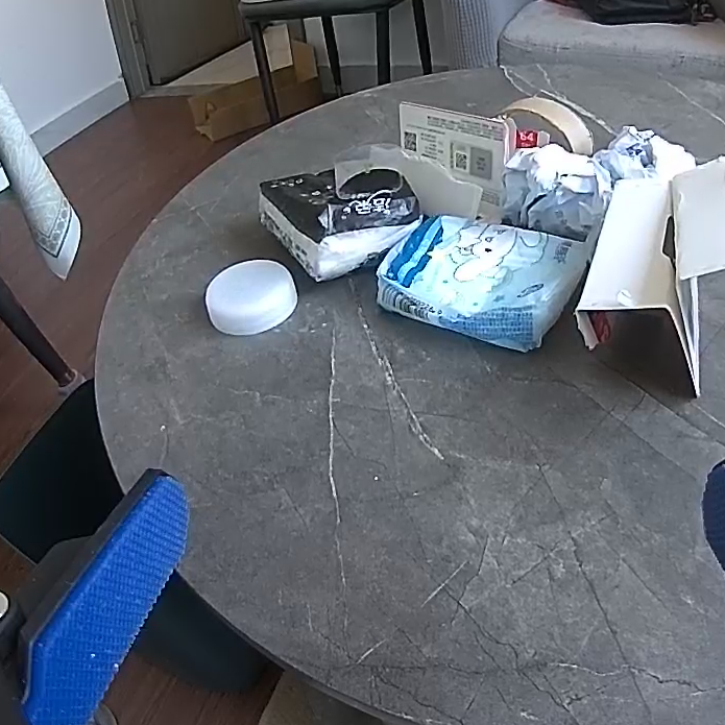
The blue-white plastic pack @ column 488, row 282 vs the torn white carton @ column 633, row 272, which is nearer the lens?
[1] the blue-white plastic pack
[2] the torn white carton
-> 2
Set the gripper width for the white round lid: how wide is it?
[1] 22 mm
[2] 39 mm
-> 2
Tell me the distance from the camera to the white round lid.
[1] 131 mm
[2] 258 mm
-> 2
